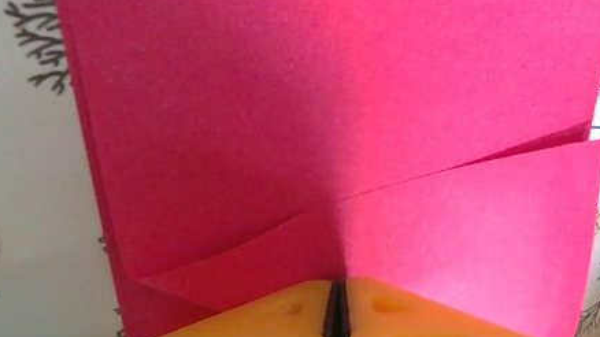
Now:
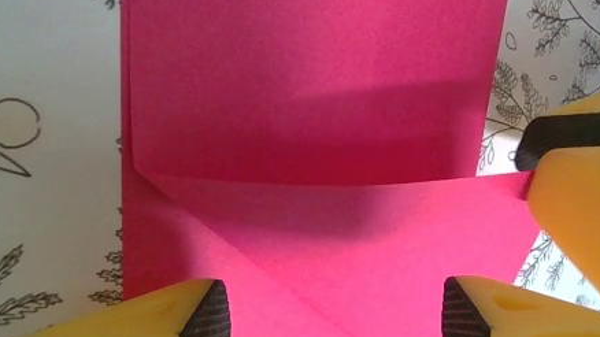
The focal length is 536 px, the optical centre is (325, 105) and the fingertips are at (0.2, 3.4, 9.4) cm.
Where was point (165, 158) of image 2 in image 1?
[162, 251]
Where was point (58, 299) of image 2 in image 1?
out of view
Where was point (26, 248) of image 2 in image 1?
out of view
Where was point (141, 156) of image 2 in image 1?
[133, 254]
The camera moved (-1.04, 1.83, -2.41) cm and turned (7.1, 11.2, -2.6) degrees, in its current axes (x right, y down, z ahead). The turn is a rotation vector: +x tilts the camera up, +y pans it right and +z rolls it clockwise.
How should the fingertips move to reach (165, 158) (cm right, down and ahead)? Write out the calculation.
Match in image 1: (162, 251)
Lens distortion: small
With the camera's turn undone = (162, 251) rotated by (-7.1, -11.2, 2.6) degrees = (19, 331)
Disparity in y = 331 - 158 = 173 px
Pixels from centre = 331 - 105 = 226 px
Depth = (focal length × move down - pixels from centre × move ahead) / disparity = (536 × 1.83 - 226 × (-2.41)) / 173 = (980.88 - (-544.66)) / 173 = 1525.54 / 173 = 8.8 cm
Right of the camera = (x - centre x) × depth / focal length = (165 - 325) × 8.8 / 536 = -2.6 cm
Down from the camera = (y - centre y) × depth / focal length = (158 - 105) × 8.8 / 536 = 0.9 cm
From the fingertips = (right, down, depth) - fingertips = (-2.6, 0.9, 8.8) - (0.2, 3.4, 9.4) = (-2.8, -2.5, -0.6) cm
Between the fingers? no
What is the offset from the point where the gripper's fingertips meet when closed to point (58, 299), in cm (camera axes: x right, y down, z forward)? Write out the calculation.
Match in image 1: out of view, so can't triangulate
Depth by eye ≈ 8.4 cm
Right of the camera = (x - centre x) × depth / focal length = (58 - 325) × 8.4 / 536 = -4.2 cm
Down from the camera = (y - centre y) × depth / focal length = (299 - 105) × 8.4 / 536 = 3.0 cm
From the fingertips = (right, down, depth) - fingertips = (-4.2, 3.0, 8.4) - (0.2, 3.4, 9.4) = (-4.4, -0.4, -1.0) cm
Between the fingers? maybe
